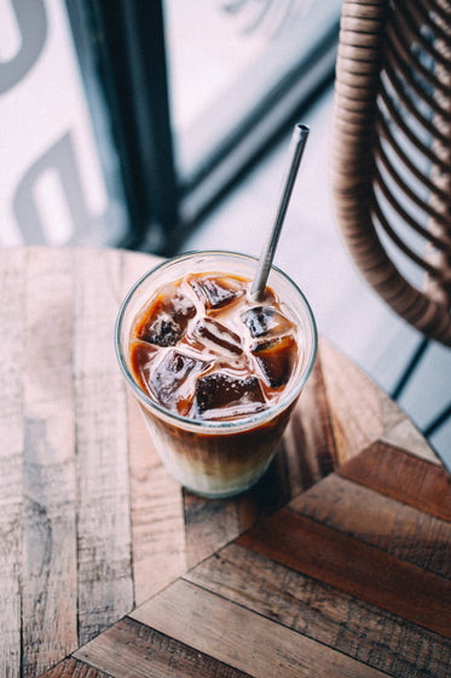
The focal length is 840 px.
Can you tell how far the iced coffee at (215,367) is from the camera?
Answer:
0.38 m
What's the depth to the glass cup at (217,438)?
Answer:
0.36 m
Say the depth of the metal straw at (281,211).
Answer:
0.35 m
Let me know the depth of the glass rim at (226,421).
Answer:
0.35 m
In this picture, how far from the camera is the ice cube at (227,396)?
Answer:
0.37 m
depth from camera for pixel (220,553)
Answer:
0.39 m
